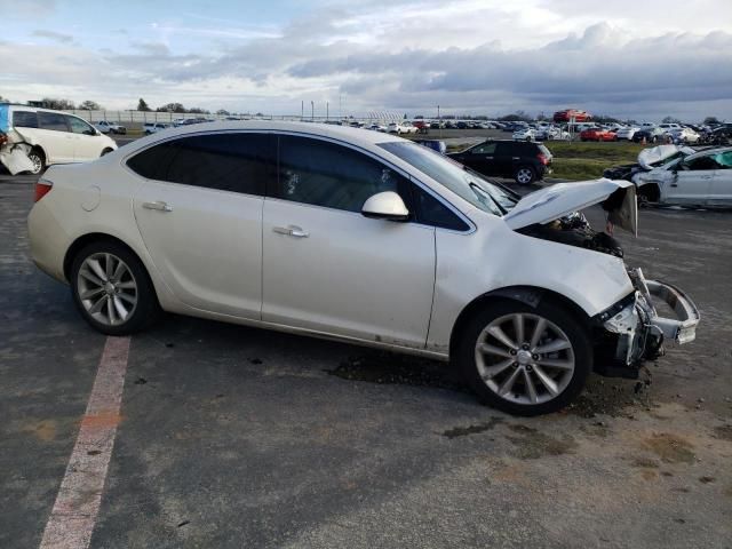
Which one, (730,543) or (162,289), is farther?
(162,289)

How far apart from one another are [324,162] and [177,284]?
138cm

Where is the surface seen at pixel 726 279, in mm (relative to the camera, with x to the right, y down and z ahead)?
(4287, 61, 7566)

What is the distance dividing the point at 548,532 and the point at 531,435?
3.01ft

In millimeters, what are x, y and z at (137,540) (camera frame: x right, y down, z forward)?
(-930, 1084, 2596)

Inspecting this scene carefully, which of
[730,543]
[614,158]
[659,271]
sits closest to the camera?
[730,543]

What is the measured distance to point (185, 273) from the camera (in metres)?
4.51

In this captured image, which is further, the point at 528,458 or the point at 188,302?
the point at 188,302

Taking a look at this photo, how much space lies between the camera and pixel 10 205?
38.2ft

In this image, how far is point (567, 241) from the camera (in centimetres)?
384

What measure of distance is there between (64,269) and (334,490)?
3.11 metres

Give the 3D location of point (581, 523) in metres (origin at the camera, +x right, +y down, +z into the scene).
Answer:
(0.95, 1.09, 2.79)

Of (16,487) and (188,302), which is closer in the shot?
(16,487)

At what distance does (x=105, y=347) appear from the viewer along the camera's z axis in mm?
4715

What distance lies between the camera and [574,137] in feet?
218

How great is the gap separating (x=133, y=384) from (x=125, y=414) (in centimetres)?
44

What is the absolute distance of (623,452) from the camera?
3.45 meters

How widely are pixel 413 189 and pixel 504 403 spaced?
1.43m

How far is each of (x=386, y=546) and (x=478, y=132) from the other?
78.7 meters

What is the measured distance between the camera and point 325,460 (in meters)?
3.25

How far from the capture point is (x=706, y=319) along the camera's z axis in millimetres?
5859

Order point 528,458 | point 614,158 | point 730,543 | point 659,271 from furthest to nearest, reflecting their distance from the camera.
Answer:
point 614,158
point 659,271
point 528,458
point 730,543

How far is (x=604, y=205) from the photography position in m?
4.55
